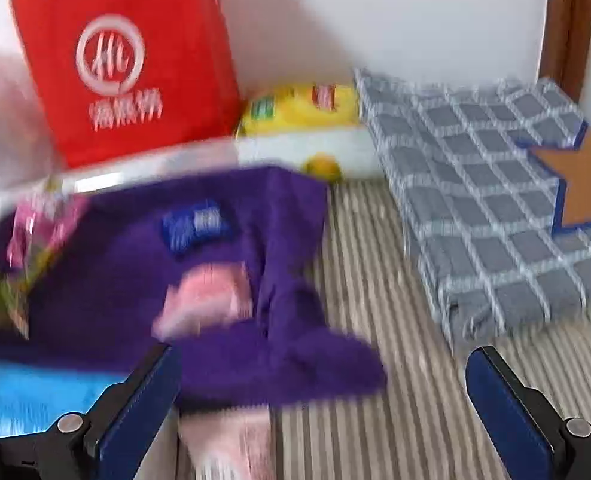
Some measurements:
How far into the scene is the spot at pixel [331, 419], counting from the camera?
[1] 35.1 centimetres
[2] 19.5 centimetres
[2]
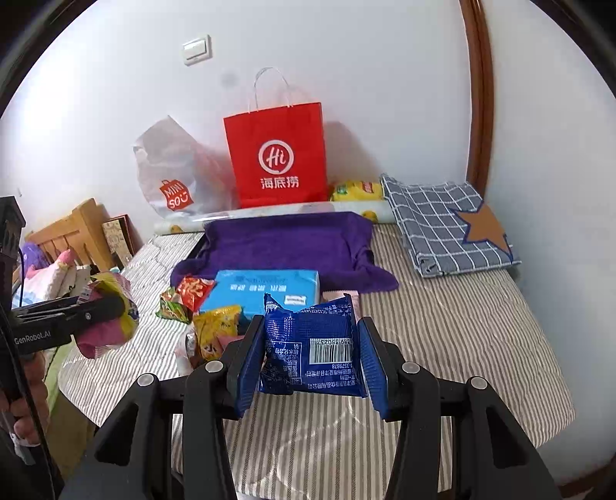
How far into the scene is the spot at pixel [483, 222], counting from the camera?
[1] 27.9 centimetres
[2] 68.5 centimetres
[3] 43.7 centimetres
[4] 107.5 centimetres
[3]
